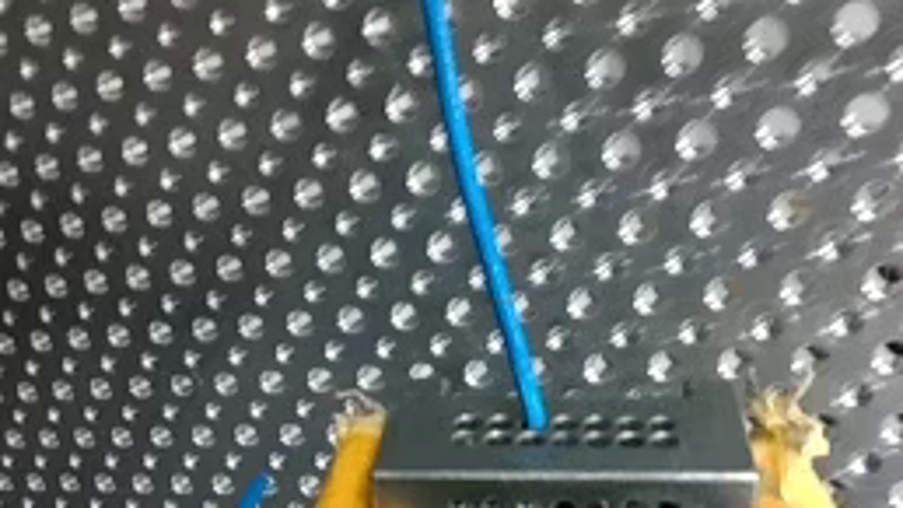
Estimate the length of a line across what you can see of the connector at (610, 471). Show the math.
True size ≈ 4.2 cm
Edge pixels: (376, 471), (754, 471)
Size in the image = 754 - 376 = 378 px
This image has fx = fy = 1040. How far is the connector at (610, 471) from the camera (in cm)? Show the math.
Depth = focal length · true size / size in the image = 1040 · 4.2 / 378 = 11.6 cm
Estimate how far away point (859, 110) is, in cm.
24.0
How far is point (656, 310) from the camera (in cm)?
28.4
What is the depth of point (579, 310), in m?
0.293
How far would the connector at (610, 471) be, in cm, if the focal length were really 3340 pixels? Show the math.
Depth = focal length · true size / size in the image = 3340 · 4.2 / 378 = 37.1 cm
